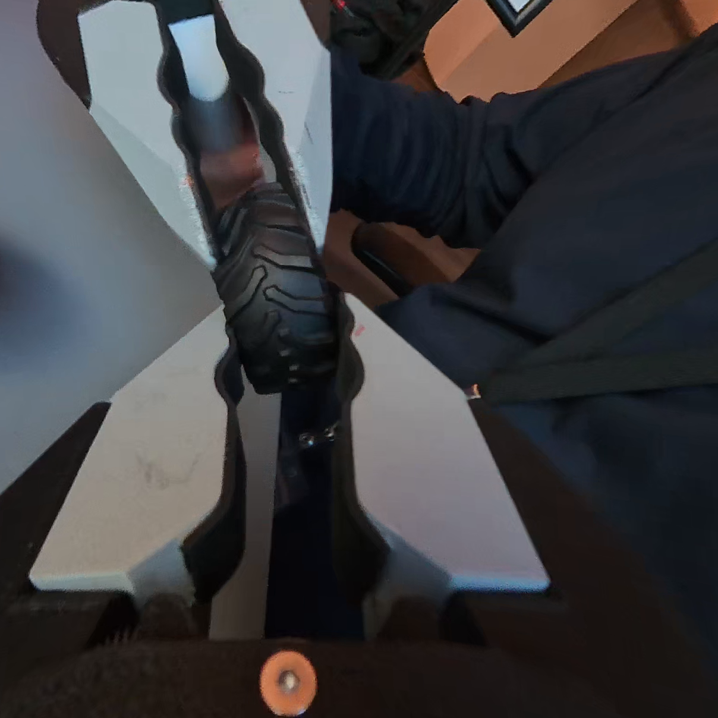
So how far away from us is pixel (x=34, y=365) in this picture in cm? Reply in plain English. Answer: Estimated at 13.9 centimetres.
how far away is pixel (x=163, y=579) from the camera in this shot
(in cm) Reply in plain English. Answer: Its depth is about 6.3 centimetres.
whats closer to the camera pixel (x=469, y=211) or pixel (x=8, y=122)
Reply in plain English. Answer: Should be pixel (x=8, y=122).
